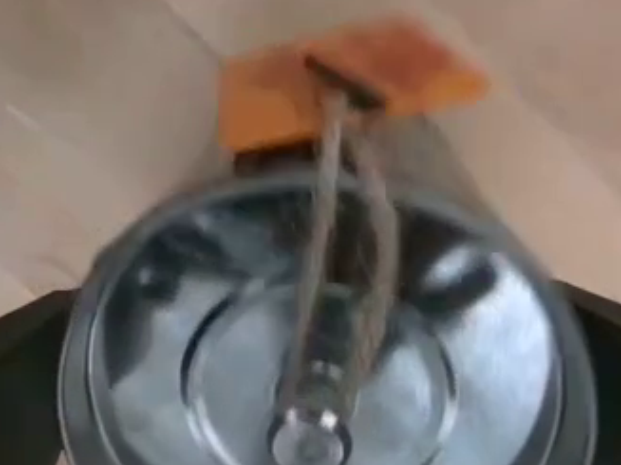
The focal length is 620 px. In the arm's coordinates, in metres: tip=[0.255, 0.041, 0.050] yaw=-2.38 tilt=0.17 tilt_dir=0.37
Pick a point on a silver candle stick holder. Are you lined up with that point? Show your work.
Silver candle stick holder: at (310, 361)
Where the gripper would land: (317, 306)
Offset right in the picture: about 0.001 m
Offset up in the picture: about 0.001 m
Picture right, in the arm's axes = (cos(yaw), sin(yaw)) = (cos(-2.38), sin(-2.38)) = (-0.724, -0.690)
Picture up, in the arm's axes = (-sin(yaw), cos(yaw)) = (0.690, -0.724)
Move = offset right * picture right + offset up * picture up = 0.001 * (-0.724, -0.690) + 0.001 * (0.690, -0.724) = (0.000, -0.001) m
Goal = tip + move = (0.255, 0.041) + (0.000, -0.001) = (0.255, 0.040) m
Distance to move = sqrt(0.000^2 + (-0.001)^2) = 0.001 m
Lined up (within 0.02 m)? 0.001 < 0.02, so yes
